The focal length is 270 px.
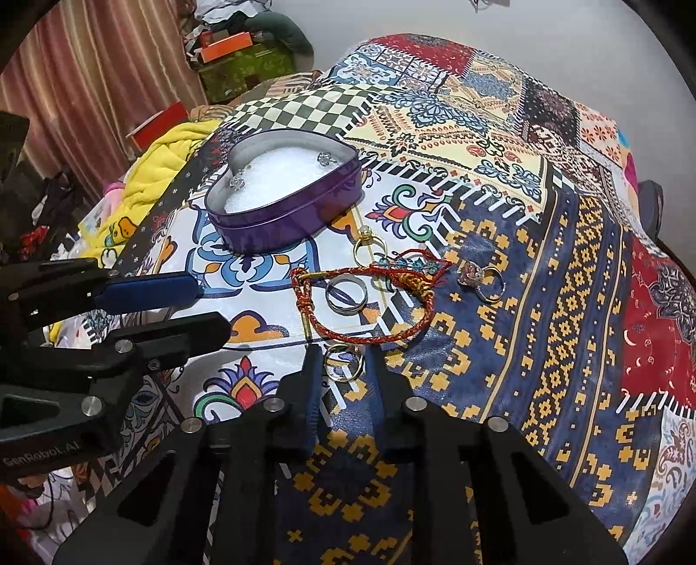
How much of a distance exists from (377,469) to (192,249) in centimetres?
16.4

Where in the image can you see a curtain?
[96,86]

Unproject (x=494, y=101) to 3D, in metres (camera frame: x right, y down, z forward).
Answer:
(0.309, -0.370, 0.369)

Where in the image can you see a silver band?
(345, 295)

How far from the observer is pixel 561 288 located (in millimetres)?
127

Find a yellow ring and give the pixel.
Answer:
(369,250)

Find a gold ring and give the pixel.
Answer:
(343, 367)

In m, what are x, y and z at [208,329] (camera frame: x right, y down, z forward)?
(-0.054, 0.017, 0.101)

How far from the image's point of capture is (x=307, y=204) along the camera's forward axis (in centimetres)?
14.7

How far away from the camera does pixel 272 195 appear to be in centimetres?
15.7

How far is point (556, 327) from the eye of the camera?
122mm

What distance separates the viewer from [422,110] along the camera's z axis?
19.6cm

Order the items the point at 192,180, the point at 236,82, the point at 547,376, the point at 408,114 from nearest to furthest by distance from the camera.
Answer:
the point at 547,376 < the point at 408,114 < the point at 192,180 < the point at 236,82

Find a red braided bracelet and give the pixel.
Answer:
(369,299)

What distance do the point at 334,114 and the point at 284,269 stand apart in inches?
6.85

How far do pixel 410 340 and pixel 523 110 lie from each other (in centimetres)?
55.0

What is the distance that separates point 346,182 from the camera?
15.6 cm

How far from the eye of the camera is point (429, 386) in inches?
4.37

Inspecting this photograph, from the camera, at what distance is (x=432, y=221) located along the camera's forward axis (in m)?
0.162

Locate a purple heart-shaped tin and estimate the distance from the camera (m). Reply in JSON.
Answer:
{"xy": [286, 221], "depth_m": 0.148}

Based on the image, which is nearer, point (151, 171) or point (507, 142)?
point (507, 142)

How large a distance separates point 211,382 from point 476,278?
14.9cm

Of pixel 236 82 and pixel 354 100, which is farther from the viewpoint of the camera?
pixel 236 82
